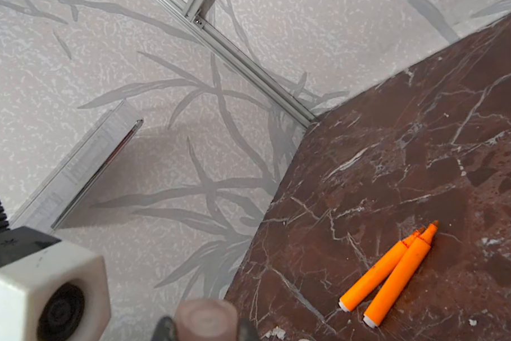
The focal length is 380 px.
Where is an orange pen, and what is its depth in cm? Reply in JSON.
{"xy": [391, 290], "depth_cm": 38.4}
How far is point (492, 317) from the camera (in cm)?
30.0
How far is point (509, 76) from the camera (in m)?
0.449
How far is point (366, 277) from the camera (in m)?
0.422
